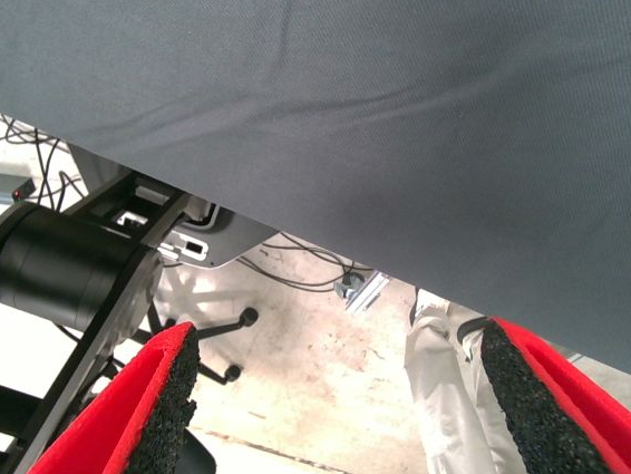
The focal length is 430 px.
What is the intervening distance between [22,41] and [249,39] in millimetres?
97

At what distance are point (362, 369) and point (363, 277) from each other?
1.886 feet

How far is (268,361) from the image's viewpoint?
6.267 ft

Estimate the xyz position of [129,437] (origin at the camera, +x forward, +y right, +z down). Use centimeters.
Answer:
(6.4, -2.8, 3.0)

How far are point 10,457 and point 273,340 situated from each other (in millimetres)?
1453

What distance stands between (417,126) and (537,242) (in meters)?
0.084

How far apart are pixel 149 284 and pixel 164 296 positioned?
50.77 inches

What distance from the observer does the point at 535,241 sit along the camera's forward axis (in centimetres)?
20.5

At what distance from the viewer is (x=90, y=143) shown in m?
0.199

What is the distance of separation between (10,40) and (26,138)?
1.321m

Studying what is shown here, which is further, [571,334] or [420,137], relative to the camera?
[571,334]

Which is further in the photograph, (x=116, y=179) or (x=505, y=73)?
(x=116, y=179)

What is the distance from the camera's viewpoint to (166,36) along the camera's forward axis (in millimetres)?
167

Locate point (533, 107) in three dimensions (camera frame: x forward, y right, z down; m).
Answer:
(0.167, 0.084, -0.050)

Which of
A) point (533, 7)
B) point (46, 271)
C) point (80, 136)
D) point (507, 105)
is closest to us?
point (533, 7)

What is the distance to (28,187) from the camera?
1.334 metres

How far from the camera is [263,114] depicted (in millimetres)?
182

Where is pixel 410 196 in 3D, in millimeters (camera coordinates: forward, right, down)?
(198, 43, -18)

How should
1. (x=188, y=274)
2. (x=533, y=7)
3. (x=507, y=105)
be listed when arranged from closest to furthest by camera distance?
(x=533, y=7) → (x=507, y=105) → (x=188, y=274)

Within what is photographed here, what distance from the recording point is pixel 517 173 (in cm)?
18.5

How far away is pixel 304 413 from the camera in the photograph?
2135 mm

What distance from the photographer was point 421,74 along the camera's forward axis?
165 mm

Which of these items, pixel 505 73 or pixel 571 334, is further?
pixel 571 334
